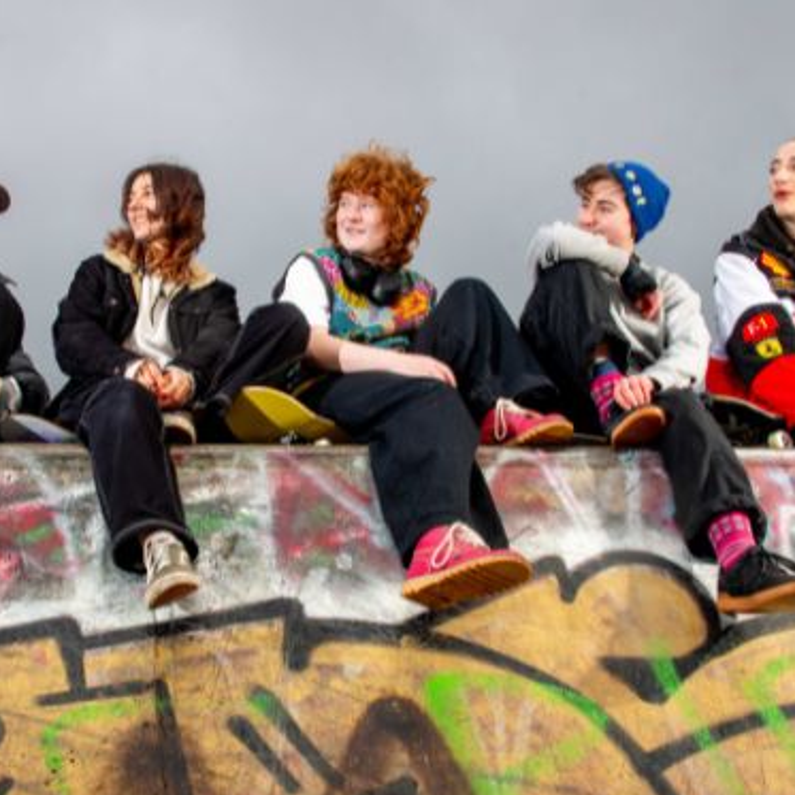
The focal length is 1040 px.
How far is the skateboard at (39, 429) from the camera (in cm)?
342.2
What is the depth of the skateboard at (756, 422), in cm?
374.6
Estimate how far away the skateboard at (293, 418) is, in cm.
337.7
